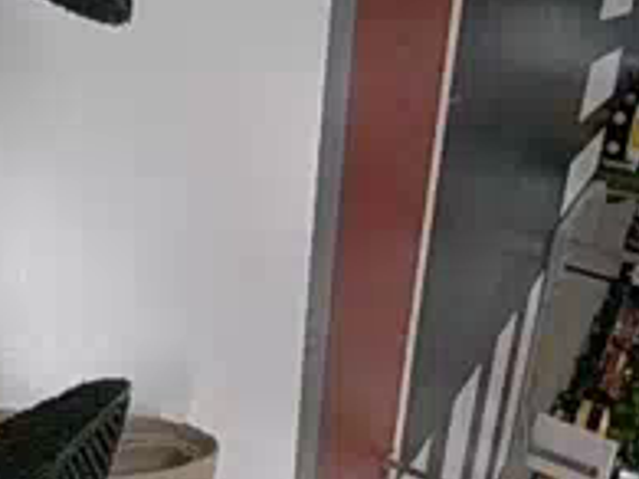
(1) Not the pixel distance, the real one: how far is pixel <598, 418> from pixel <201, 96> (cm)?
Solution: ~1009.1cm
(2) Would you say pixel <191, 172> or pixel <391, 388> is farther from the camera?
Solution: pixel <391, 388>
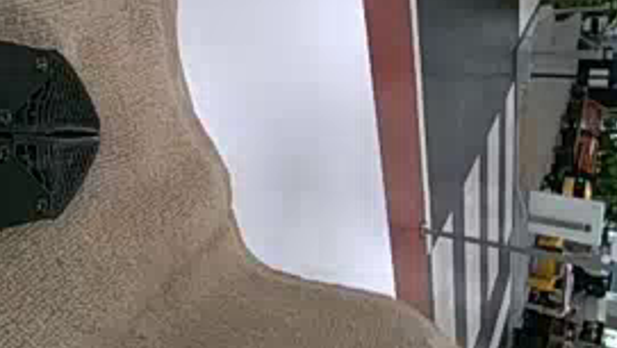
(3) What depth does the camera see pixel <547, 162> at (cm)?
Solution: ~945.0cm
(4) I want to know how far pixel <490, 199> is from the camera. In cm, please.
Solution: ~559.8cm
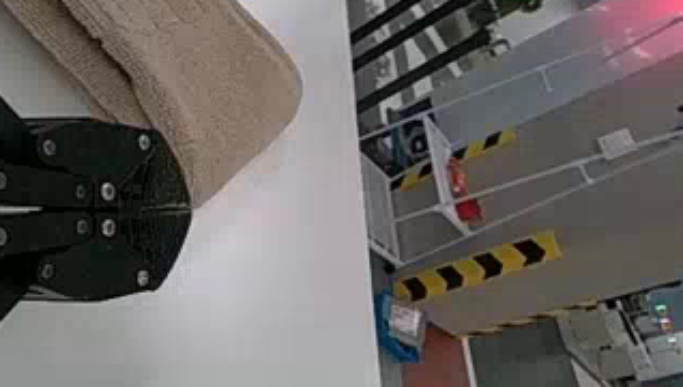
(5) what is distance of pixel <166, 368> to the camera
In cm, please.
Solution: ~23.6cm
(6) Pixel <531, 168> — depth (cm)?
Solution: ~217.4cm
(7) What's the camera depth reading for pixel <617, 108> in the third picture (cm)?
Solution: ~206.4cm
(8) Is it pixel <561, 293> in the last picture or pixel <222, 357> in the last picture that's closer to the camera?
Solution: pixel <222, 357> in the last picture
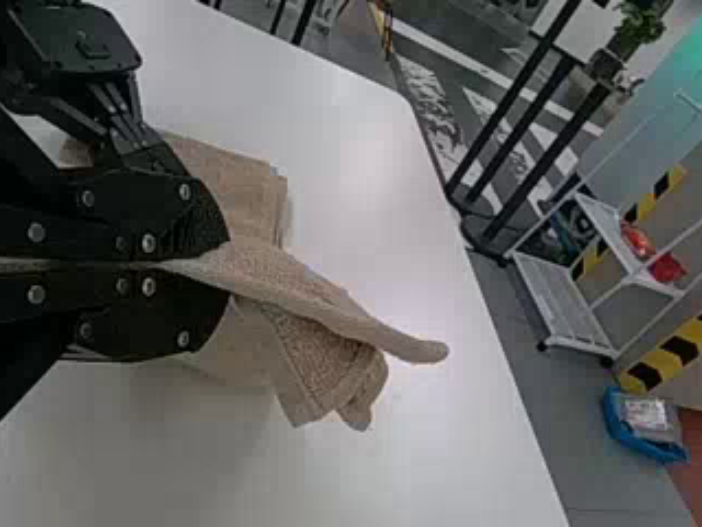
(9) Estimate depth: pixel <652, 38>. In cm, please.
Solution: ~747.5cm
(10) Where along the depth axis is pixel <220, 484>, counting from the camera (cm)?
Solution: ~26.5cm
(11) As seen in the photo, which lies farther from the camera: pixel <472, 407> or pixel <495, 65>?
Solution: pixel <495, 65>
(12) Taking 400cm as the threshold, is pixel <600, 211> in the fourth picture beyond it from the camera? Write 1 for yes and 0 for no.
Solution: 0
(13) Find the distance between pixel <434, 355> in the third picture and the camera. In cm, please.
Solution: ~250.0cm
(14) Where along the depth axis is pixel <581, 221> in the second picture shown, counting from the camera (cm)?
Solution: ~691.7cm
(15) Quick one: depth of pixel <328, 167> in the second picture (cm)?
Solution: ~40.3cm
